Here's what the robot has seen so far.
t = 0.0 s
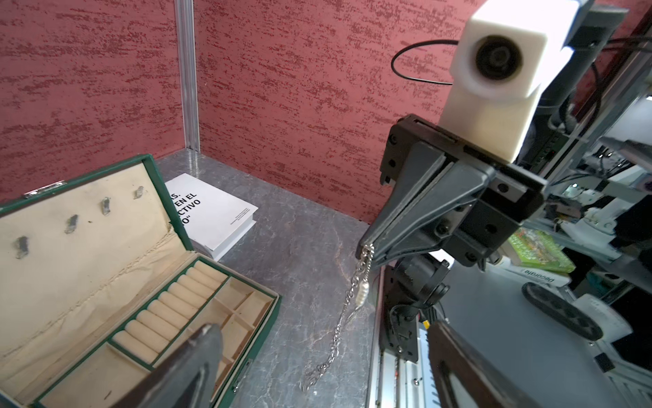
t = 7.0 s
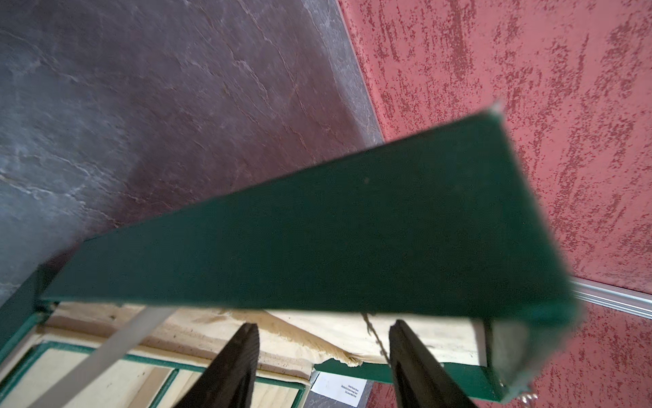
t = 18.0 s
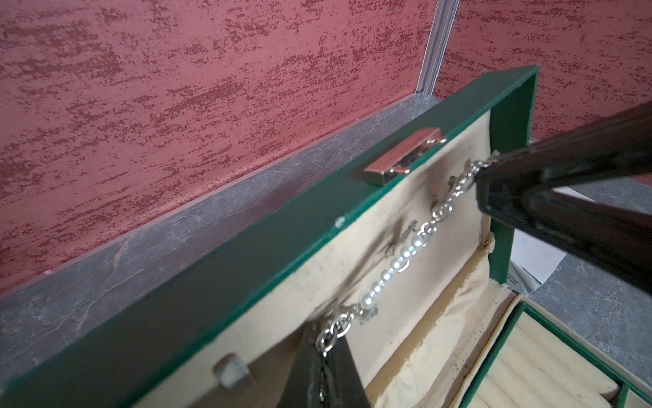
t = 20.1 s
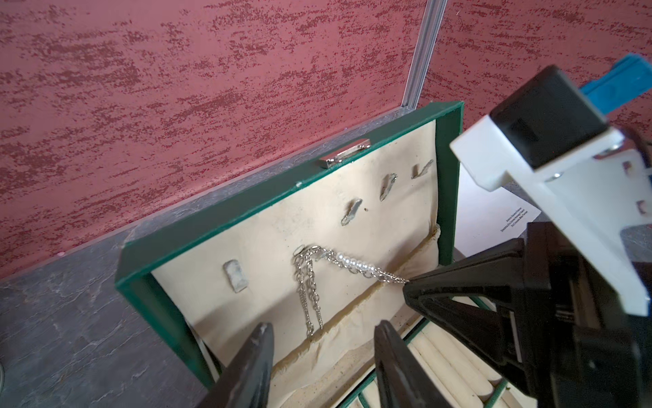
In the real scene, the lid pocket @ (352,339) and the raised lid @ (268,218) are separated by 0.126 metres, point to point.
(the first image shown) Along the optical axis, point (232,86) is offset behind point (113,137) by 0.126 metres.
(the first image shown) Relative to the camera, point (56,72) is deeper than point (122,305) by 0.132 metres.
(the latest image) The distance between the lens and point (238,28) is 0.327 metres.
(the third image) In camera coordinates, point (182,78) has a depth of 0.285 metres.
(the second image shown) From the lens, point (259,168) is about 0.232 metres away.
